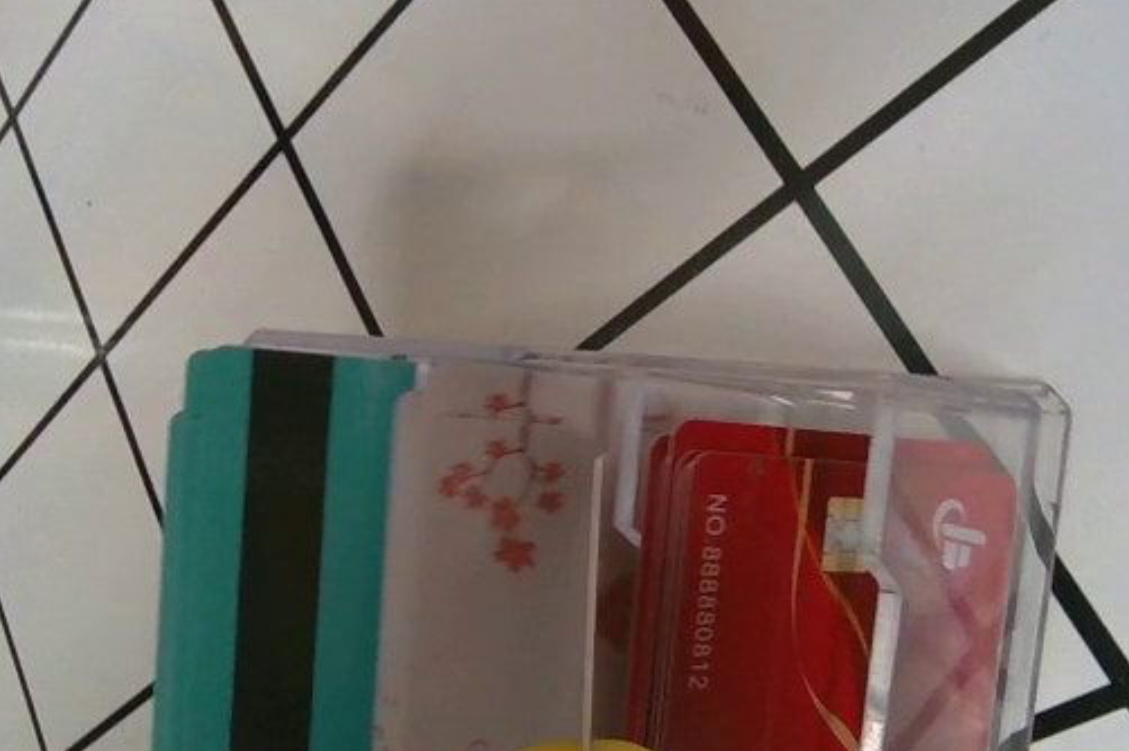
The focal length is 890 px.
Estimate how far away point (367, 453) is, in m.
0.135
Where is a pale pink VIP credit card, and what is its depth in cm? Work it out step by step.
Location: (489, 610)
Edges: (383, 601), (591, 615)
Apparent size = √((591 − 383)² + (615 − 601)²) = 208 px
True size ≈ 3.1 cm
Distance = focal length × true size / apparent size = 890 × 3.1 / 208 = 13.3 cm
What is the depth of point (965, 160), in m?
0.147
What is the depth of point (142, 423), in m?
0.267
